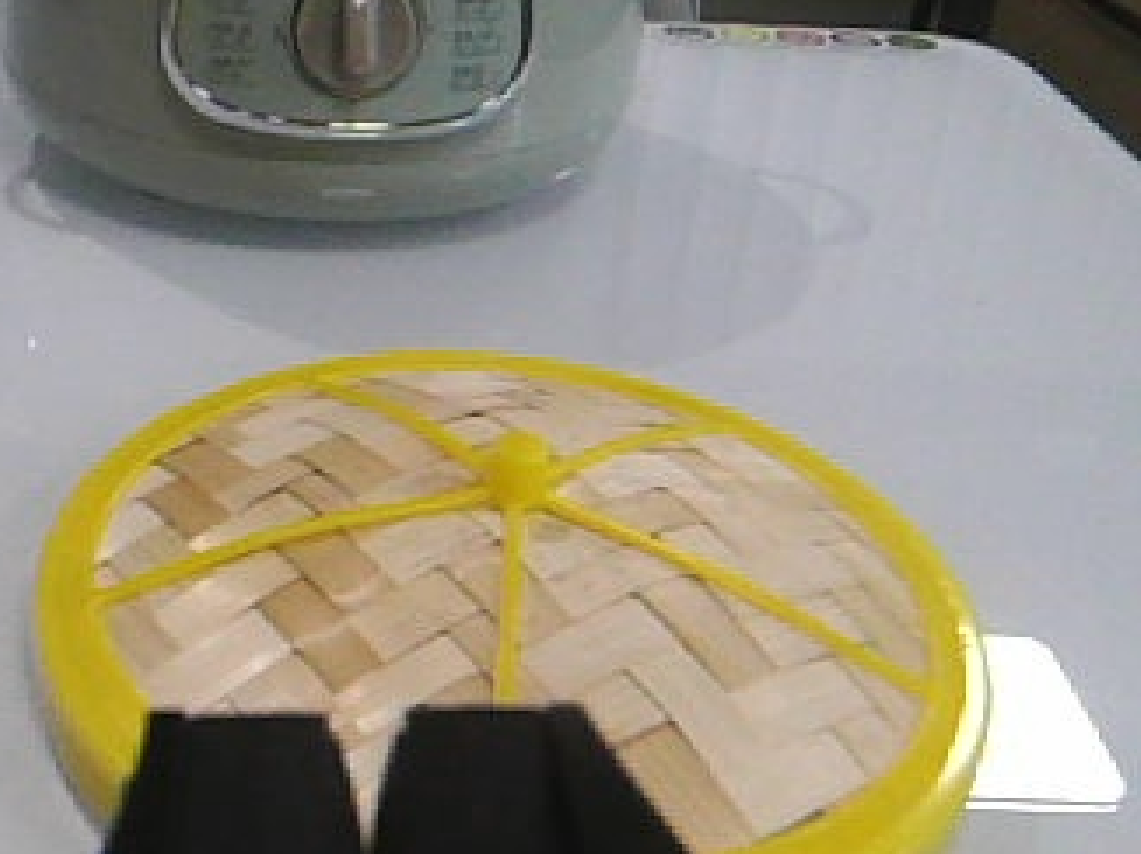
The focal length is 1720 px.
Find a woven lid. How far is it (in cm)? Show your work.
Position in the image: (372, 537)
Opposite edges: (52, 530), (982, 717)
Size in the image = √((982 - 52)² + (717 - 530)²) = 949 px
True size ≈ 21.3 cm
Depth = focal length × true size / size in the image = 1720 × 21.3 / 949 = 38.6 cm
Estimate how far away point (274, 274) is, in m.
0.58
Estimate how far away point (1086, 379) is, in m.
0.56
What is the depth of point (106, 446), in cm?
48.0
